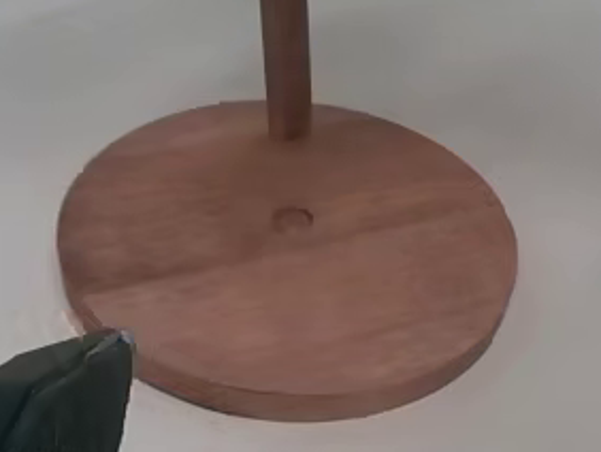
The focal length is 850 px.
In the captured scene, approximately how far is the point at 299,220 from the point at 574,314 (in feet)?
0.28

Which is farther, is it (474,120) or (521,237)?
(474,120)

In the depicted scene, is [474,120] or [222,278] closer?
[222,278]

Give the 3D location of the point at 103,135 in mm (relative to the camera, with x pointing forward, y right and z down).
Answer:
(292, -66, -30)

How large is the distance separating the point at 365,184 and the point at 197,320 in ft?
0.26

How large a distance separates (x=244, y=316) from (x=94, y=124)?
0.11 meters

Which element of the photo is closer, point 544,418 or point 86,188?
point 544,418

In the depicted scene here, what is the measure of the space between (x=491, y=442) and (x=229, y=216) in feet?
0.33

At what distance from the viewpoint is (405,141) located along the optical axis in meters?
0.29

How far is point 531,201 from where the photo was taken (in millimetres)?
285

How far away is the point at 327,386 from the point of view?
20.6 centimetres

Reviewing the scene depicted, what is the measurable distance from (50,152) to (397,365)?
0.14 metres

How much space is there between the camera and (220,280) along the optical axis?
0.758 ft

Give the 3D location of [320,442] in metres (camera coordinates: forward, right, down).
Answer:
(0.202, 0.005, 0.052)

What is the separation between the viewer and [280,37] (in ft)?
0.82

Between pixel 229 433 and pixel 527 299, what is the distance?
0.10 m

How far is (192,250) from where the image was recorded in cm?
23.9

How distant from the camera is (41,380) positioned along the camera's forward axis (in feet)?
0.26

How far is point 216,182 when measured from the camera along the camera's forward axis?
26.5 cm

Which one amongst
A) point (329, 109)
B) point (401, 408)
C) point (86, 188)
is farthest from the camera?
point (329, 109)

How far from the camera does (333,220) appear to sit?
0.26 meters

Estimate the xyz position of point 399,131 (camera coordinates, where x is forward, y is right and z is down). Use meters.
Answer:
(0.296, 0.035, -0.033)

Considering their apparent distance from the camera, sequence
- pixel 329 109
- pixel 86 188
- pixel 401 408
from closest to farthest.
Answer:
1. pixel 401 408
2. pixel 86 188
3. pixel 329 109
